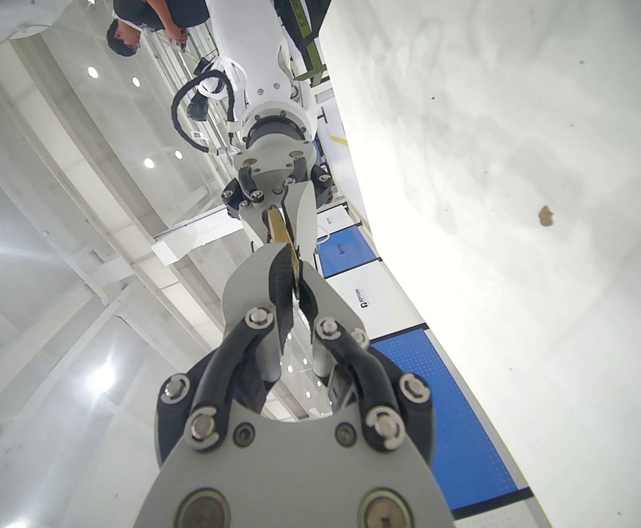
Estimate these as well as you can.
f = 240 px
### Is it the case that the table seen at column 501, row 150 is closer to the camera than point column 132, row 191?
Yes

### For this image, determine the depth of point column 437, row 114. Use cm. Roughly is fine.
Its depth is about 22 centimeters.

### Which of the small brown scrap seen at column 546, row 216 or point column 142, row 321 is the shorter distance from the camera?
The small brown scrap seen at column 546, row 216 is closest.

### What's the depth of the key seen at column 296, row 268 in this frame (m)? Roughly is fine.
0.13 meters, roughly.

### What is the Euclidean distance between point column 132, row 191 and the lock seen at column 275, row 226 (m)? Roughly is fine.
roughly 5.04 meters

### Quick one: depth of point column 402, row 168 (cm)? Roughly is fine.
Looks like 35 centimeters.

